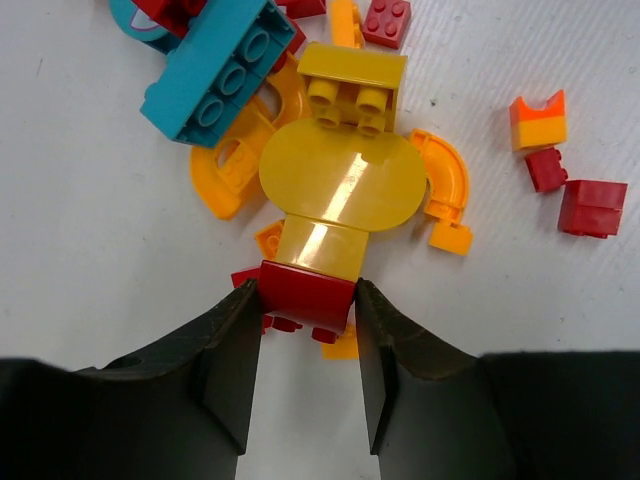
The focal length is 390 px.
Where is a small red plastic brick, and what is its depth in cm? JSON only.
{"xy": [547, 174], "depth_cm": 15.4}
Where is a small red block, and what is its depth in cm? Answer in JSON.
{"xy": [592, 204], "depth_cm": 14.4}
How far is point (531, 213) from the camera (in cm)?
16.3
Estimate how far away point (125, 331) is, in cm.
22.3
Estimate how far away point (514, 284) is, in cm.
16.8
